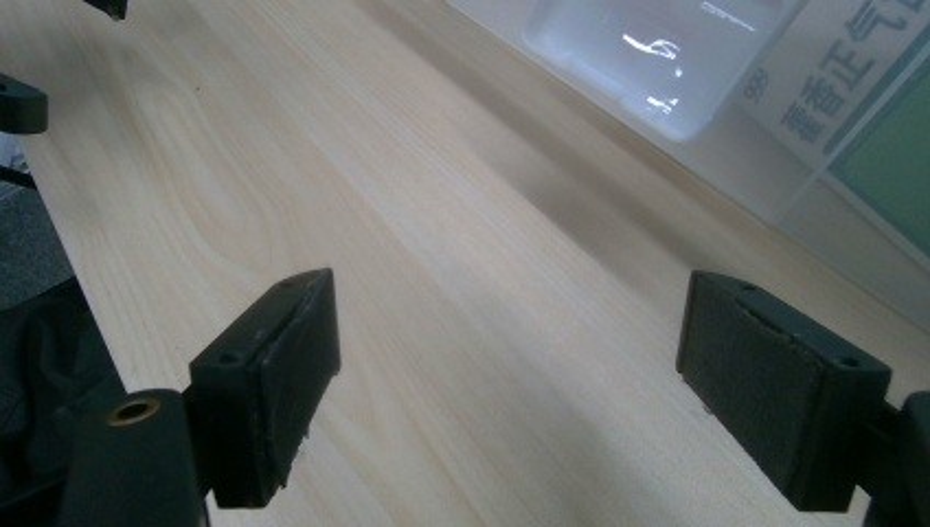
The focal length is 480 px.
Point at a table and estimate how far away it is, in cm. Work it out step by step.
Location: (363, 273)
Edges: (75, 263), (821, 263)
Size in pixels = 821 − 75 = 746 px
Physical size ≈ 28.8 cm
Depth = focal length × physical size ÷ size in pixels = 480 × 28.8 ÷ 746 = 18.5 cm
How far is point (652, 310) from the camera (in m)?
0.164
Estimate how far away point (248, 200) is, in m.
0.203
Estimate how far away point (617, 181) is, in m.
0.190
